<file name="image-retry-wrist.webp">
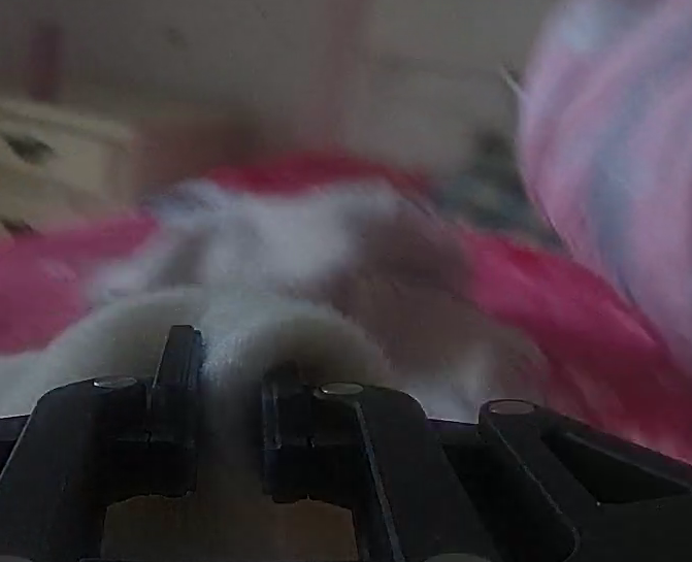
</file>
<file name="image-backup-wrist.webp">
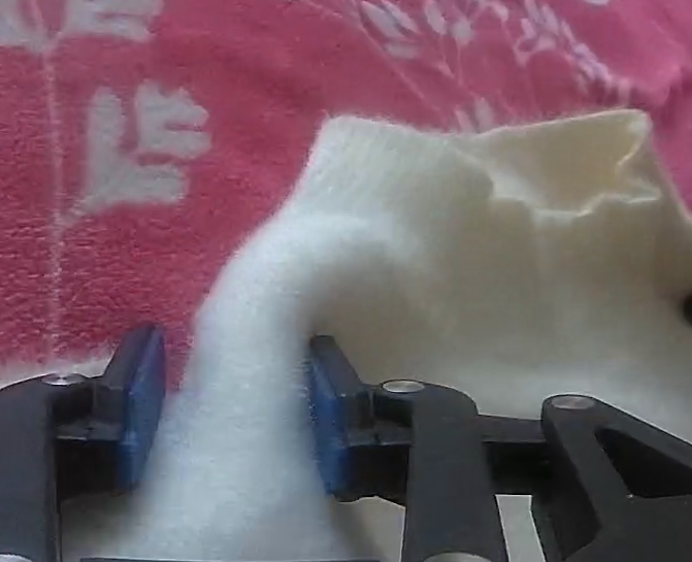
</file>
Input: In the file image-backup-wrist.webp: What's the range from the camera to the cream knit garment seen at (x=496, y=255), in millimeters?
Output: 210 mm
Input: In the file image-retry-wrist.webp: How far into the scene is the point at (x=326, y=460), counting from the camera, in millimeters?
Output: 102 mm
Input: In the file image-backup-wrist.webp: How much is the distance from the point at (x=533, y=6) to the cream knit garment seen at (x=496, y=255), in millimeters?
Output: 222 mm
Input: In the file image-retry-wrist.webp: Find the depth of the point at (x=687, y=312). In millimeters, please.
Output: 715 mm
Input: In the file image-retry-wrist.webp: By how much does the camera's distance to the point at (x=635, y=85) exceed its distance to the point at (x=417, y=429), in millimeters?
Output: 724 mm
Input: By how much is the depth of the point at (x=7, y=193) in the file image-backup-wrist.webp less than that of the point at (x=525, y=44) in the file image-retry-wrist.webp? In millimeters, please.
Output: 1142 mm
